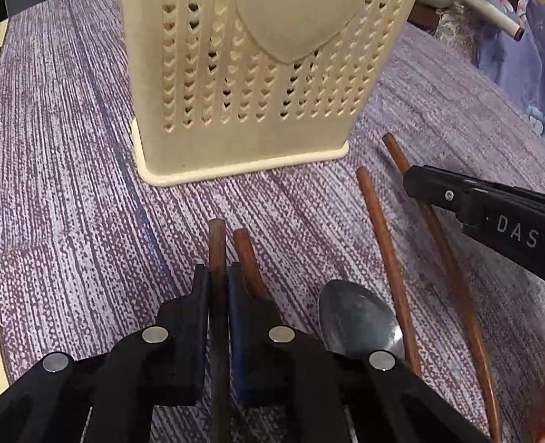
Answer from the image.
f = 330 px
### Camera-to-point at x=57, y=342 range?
About 10.6 cm

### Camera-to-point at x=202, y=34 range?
About 10.0 cm

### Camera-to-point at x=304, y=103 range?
About 15.4 cm

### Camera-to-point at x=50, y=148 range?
About 15.8 cm

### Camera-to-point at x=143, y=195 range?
About 15.6 cm

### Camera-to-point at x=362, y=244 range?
About 16.9 cm

